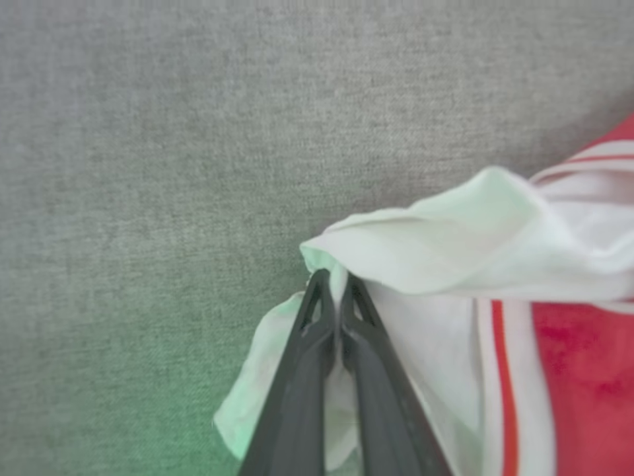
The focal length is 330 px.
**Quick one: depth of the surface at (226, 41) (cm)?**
10.1 cm.

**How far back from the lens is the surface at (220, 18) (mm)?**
100 mm.

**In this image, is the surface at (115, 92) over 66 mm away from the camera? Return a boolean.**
True

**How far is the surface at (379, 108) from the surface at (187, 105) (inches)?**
2.4 in.

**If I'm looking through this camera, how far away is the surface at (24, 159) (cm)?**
10.0 cm.

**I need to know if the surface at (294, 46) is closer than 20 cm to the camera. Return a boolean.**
True

